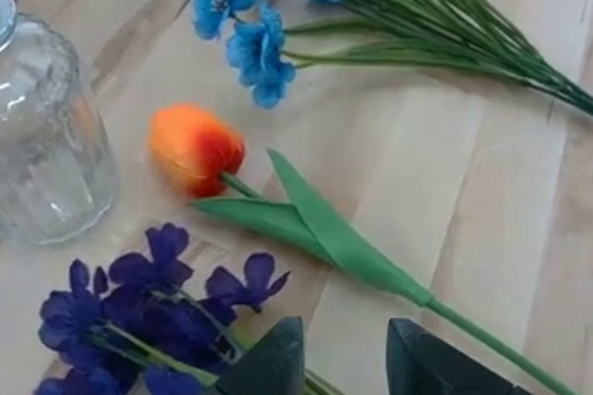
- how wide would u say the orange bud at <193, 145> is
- 3.9 centimetres
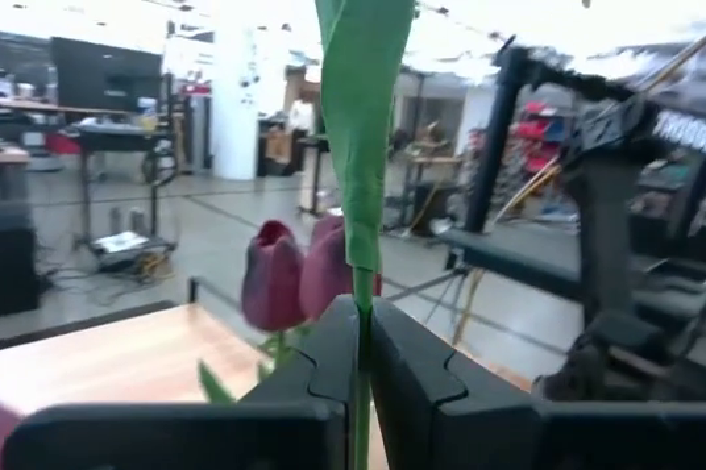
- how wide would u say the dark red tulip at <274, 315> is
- 2.5 centimetres
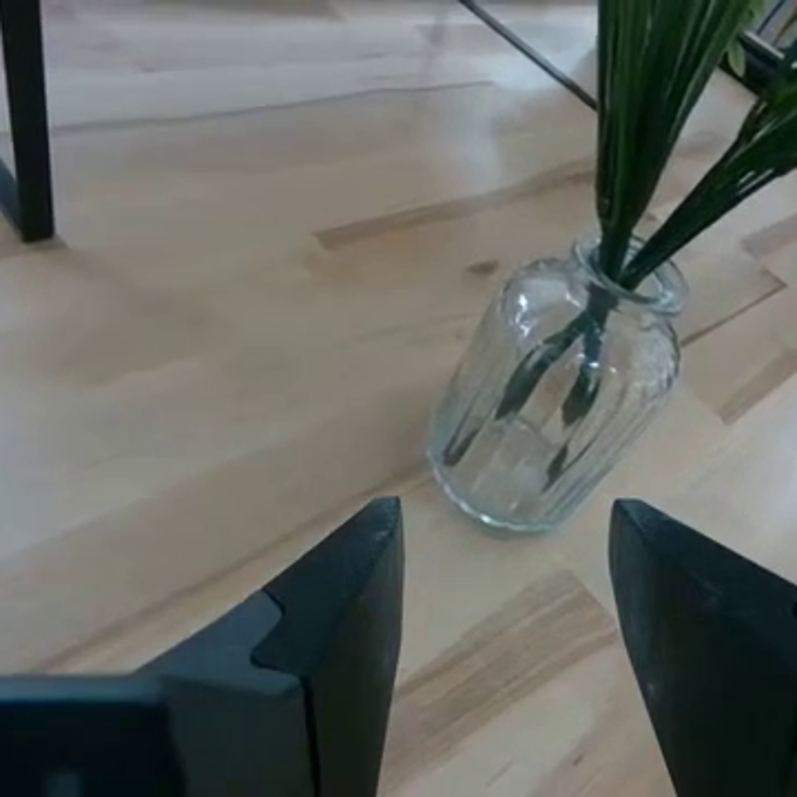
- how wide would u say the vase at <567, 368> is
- 5.7 centimetres
